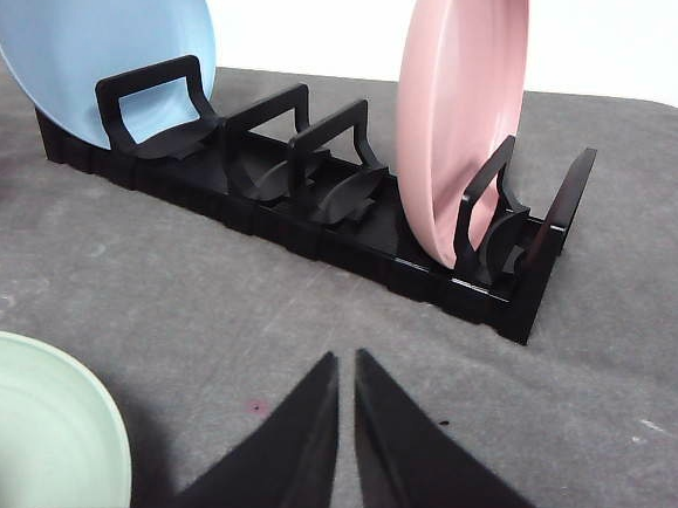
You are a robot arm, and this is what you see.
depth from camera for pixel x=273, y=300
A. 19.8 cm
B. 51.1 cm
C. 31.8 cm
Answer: C
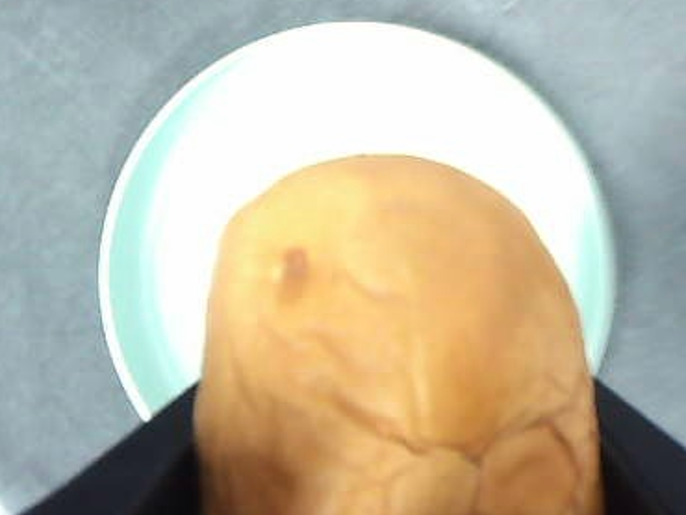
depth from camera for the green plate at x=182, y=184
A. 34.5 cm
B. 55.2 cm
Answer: A
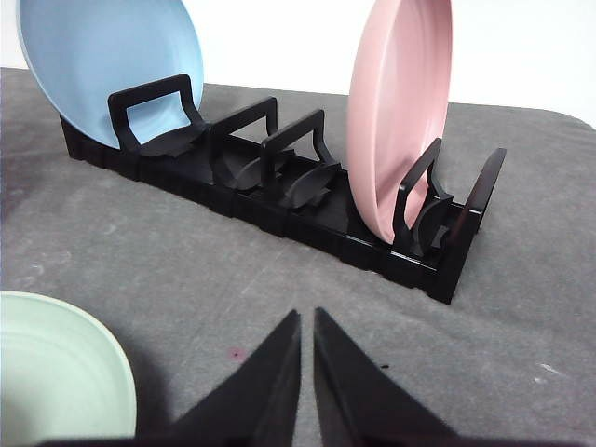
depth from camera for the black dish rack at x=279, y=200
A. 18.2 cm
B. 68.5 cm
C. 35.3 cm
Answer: C
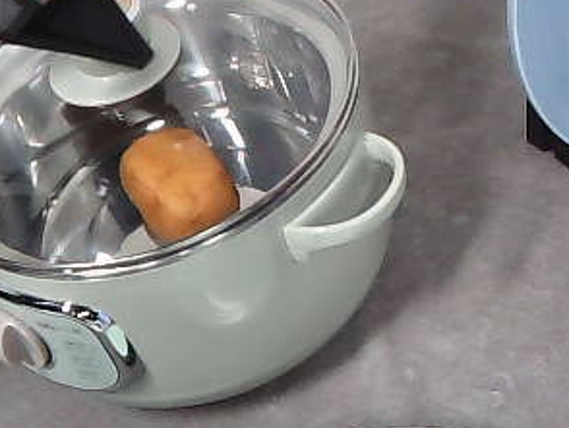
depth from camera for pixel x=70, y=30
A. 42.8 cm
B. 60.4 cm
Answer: A
